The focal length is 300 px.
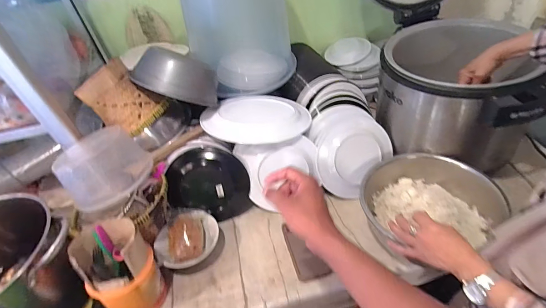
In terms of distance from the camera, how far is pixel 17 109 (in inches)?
26.35

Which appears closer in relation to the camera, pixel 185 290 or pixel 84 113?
pixel 185 290

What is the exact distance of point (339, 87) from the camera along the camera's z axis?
91.3 cm

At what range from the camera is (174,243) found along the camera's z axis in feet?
2.398

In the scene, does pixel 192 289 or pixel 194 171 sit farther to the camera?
pixel 194 171

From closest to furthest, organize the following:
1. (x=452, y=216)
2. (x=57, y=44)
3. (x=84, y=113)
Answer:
(x=452, y=216) → (x=57, y=44) → (x=84, y=113)

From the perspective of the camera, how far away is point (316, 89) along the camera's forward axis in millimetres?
944

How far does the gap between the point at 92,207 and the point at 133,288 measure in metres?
0.198

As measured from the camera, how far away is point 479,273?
47.9 centimetres

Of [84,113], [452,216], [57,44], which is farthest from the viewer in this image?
[84,113]

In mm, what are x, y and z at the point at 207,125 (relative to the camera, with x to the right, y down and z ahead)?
(-172, -76, 794)

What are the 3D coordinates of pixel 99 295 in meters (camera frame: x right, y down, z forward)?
(-0.334, 0.272, 0.583)

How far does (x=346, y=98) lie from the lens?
89.6cm

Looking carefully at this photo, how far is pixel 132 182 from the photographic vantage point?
68.2cm

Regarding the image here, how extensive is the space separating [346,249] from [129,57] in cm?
82.4

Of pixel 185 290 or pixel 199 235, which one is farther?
pixel 199 235

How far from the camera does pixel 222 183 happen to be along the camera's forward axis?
0.795m

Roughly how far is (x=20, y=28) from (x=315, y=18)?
0.923m

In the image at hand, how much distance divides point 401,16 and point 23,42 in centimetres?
95.1

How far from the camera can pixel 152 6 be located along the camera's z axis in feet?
3.412

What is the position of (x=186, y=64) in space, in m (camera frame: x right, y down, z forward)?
(-0.224, -0.231, 0.786)

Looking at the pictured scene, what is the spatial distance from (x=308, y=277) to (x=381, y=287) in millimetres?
341

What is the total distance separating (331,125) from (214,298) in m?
0.511
